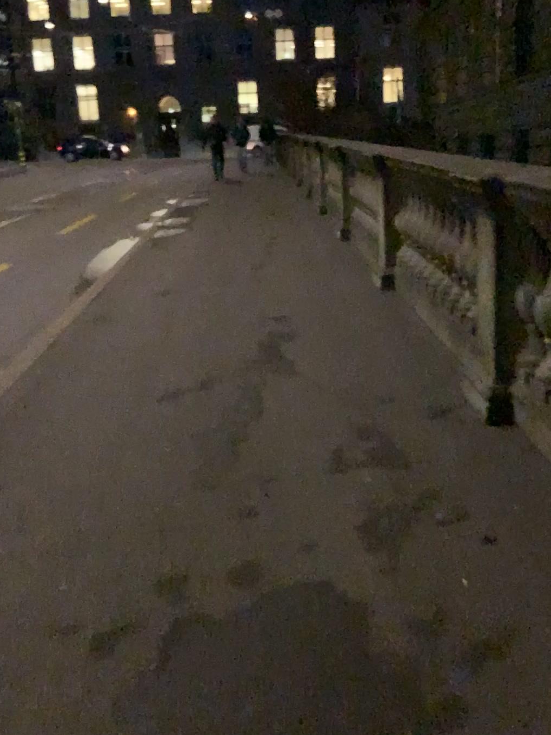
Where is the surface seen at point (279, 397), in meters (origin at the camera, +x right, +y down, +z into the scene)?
(0.02, 0.15, 4.45)

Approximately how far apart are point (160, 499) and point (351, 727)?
152 centimetres

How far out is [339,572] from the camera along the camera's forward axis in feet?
8.78

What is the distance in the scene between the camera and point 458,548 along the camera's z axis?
2.74 meters

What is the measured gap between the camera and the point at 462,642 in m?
2.26

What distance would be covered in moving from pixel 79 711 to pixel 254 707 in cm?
43

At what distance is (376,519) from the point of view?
3004 millimetres

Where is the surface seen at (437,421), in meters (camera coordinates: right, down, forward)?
(0.72, 0.24, 3.85)

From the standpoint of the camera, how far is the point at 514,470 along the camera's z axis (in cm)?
325

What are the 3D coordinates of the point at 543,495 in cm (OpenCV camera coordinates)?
(93, 45, 303)

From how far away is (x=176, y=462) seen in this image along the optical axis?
3.71 m

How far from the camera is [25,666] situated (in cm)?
235

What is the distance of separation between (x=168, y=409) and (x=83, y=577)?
1.69 m

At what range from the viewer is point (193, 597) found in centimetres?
262

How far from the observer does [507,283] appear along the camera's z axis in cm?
369
